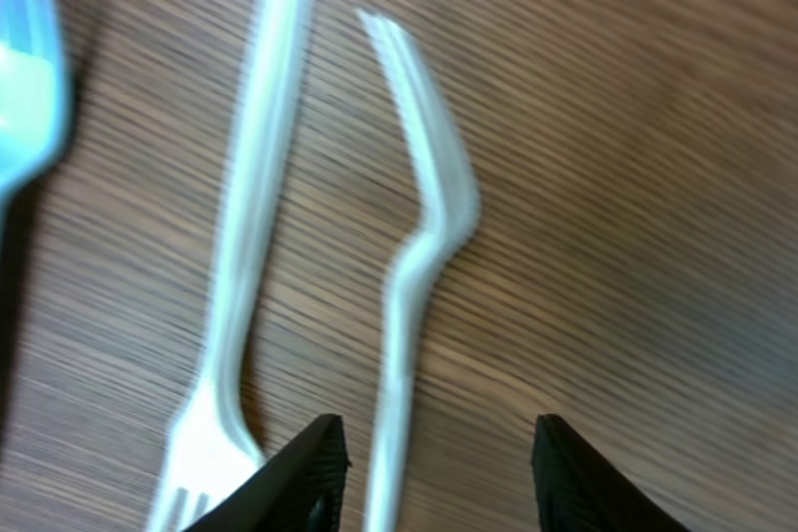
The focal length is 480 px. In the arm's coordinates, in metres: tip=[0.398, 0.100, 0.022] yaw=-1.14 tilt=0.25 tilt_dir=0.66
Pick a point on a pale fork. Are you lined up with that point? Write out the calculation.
Pale fork: at (18, 50)
Spot straight below the gripper: (448, 369)
Gap right in the image ≈ -0.101 m
Gap up in the image ≈ 0.079 m
Image right, in the arm's axes = (cos(yaw), sin(yaw)) = (cos(-1.14), sin(-1.14)) = (0.418, -0.909)
Image up, in the arm's axes = (-sin(yaw), cos(yaw)) = (0.909, 0.418)
Move = gap right · image right + gap up · image up = -0.101 · (0.418, -0.909) + 0.079 · (0.909, 0.418) = (0.030, 0.125) m
Goal = tip + move = (0.398, 0.100) + (0.030, 0.125) = (0.428, 0.225) m
Distance to move = √(0.030² + 0.125²) = 0.129 m
Lined up (within 0.02 m)? 0.129 ≥ 0.02, so no
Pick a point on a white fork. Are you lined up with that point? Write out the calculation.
White fork: at (212, 457)
Spot straight below the gripper: (448, 369)
Gap right in the image ≈ -0.067 m
Gap up in the image ≈ -0.029 m
Image right, in the arm's axes = (cos(yaw), sin(yaw)) = (cos(-1.14), sin(-1.14)) = (0.418, -0.909)
Image up, in the arm's axes = (-sin(yaw), cos(yaw)) = (0.909, 0.418)
Move = gap right · image right + gap up · image up = -0.067 · (0.418, -0.909) + (-0.029) · (0.909, 0.418) = (-0.054, 0.049) m
Goal = tip + move = (0.398, 0.100) + (-0.054, 0.049) = (0.344, 0.149) m
Distance to move = √((-0.054)² + 0.049²) = 0.073 m
Lined up (within 0.02 m)? 0.073 ≥ 0.02, so no
